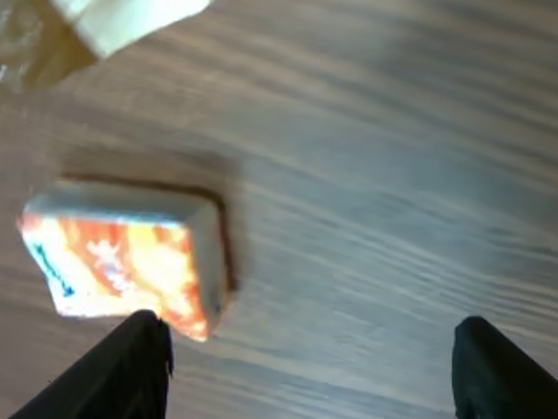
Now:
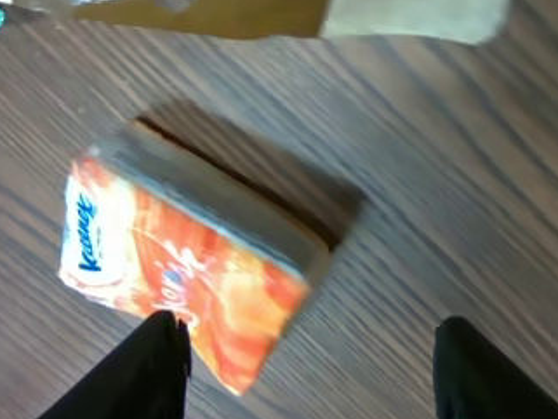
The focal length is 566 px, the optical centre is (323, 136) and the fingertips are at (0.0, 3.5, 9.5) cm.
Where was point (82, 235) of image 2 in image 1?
[51, 271]
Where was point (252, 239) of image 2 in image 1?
[141, 216]
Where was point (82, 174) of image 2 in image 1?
[25, 226]
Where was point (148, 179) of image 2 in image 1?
[66, 209]
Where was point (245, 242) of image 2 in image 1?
[137, 220]
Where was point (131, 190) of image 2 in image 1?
[55, 220]
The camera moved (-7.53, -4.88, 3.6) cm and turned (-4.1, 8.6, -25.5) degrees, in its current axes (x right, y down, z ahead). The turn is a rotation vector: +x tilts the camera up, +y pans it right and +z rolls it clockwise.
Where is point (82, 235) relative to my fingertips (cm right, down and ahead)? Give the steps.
Same point in image 1: (51, 271)
Lens distortion: small
Without the rotation = (51, 271) rotated by (4.1, -8.6, 25.5) degrees = (-84, 80)
Disparity in x = -84 - 82 = -166 px
Pixels from centre = -84 - 323 = -407 px
Depth = (focal length * move right - pixels from centre * move ahead) / disparity = (566 * (-7.53) - (-407) * 3.6) / (-166) = (-4261.98 - (-1465.2)) / (-166) = -2796.78 / (-166) = 16.8 cm
Right of the camera = (x - centre x) * depth / focal length = (82 - 323) * 16.8 / 566 = -7.2 cm
Down from the camera = (y - centre y) * depth / focal length = (235 - 136) * 16.8 / 566 = 2.9 cm
From the fingertips = (right, down, depth) - fingertips = (-7.2, 2.9, 16.8) - (0.0, 3.5, 9.5) = (-7.2, -0.6, 7.3) cm
Would closing now pinch that exact spot? no
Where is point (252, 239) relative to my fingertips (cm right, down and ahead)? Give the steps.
Same point in image 1: (141, 216)
Lens distortion: small
Without the rotation = (141, 216) rotated by (4.1, -8.6, 25.5) degrees = (36, 69)
Disparity in x = 36 - 252 = -216 px
Pixels from centre = 36 - 323 = -287 px
Depth = (focal length * move right - pixels from centre * move ahead) / disparity = (566 * (-7.53) - (-287) * 3.6) / (-216) = (-4261.98 - (-1033.2)) / (-216) = -3228.78 / (-216) = 14.9 cm
Right of the camera = (x - centre x) * depth / focal length = (252 - 323) * 14.9 / 566 = -1.9 cm
Down from the camera = (y - centre y) * depth / focal length = (239 - 136) * 14.9 / 566 = 2.7 cm
From the fingertips = (right, down, depth) - fingertips = (-1.9, 2.7, 14.9) - (0.0, 3.5, 9.5) = (-1.9, -0.8, 5.4) cm
Would closing now pinch that exact spot? no
